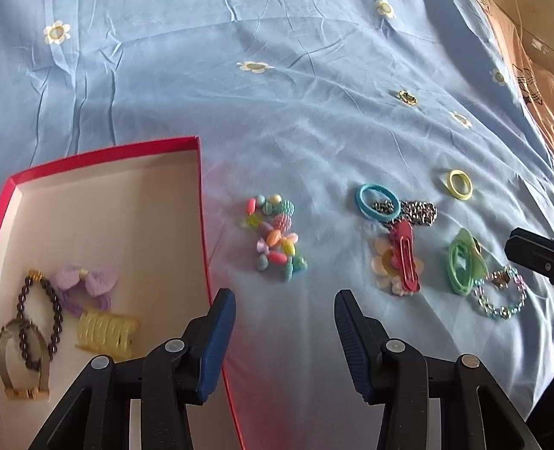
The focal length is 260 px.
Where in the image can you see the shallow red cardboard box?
[195, 187]

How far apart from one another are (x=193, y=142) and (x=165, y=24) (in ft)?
0.91

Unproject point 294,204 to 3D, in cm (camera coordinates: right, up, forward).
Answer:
(1.3, 1.6, 20.5)

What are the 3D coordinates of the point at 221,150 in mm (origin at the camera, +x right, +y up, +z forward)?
(-51, 68, 232)

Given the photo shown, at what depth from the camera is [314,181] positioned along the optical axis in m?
0.22

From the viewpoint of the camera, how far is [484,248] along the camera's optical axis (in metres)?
0.19

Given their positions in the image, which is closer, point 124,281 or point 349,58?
point 124,281

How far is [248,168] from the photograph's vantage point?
0.733 ft

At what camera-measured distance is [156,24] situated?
28.5 cm

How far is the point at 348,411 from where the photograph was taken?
4.64 inches

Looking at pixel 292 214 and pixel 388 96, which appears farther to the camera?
pixel 388 96

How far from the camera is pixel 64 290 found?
132 millimetres

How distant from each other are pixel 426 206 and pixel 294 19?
36.9cm

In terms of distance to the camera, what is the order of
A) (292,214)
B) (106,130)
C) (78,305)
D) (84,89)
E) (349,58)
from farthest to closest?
(349,58), (84,89), (106,130), (292,214), (78,305)

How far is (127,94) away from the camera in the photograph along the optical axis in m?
0.27

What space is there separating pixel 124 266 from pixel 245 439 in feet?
0.45

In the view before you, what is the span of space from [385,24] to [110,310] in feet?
1.98

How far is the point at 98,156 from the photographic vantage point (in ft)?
0.60
